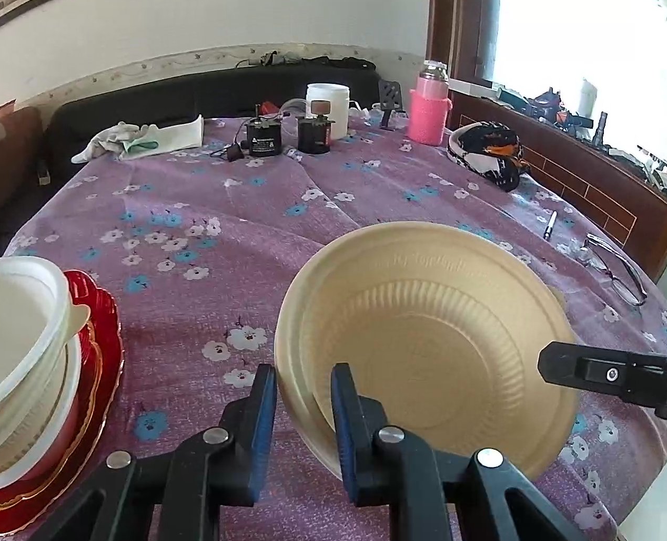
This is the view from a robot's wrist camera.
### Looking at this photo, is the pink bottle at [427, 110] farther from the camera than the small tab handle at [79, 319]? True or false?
true

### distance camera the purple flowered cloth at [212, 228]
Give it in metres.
0.314

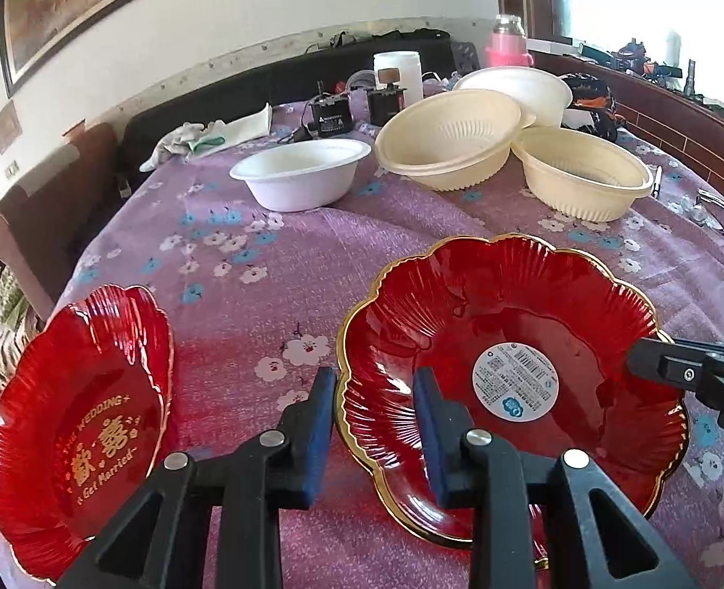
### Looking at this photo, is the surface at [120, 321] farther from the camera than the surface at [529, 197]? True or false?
false

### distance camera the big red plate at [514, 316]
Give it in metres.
0.160

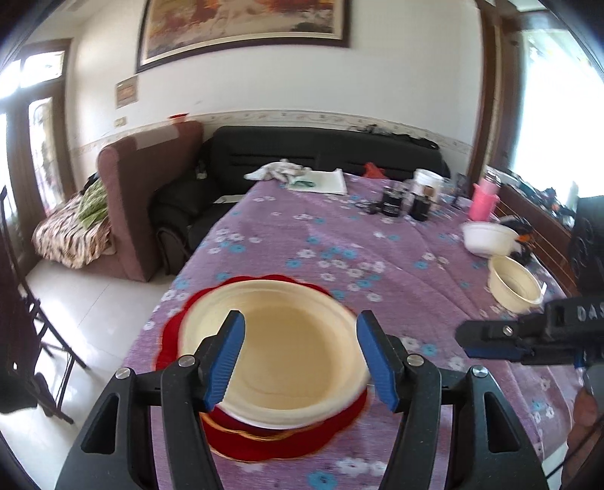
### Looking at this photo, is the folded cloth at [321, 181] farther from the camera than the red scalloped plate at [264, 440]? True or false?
true

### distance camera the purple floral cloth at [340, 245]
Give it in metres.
0.419

